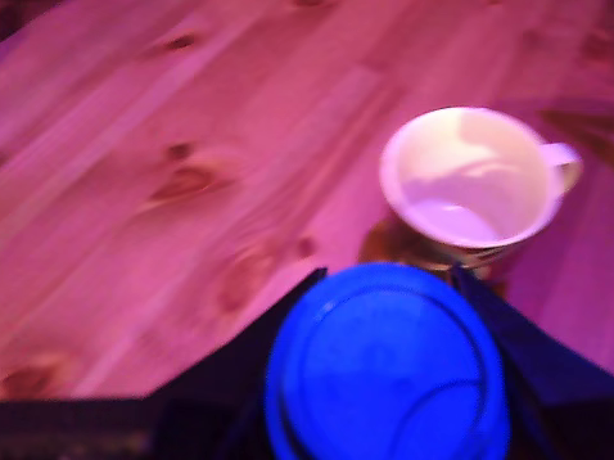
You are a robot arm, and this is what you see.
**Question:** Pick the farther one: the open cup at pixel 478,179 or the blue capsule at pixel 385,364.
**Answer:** the open cup

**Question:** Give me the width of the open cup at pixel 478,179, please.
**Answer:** 8.2cm

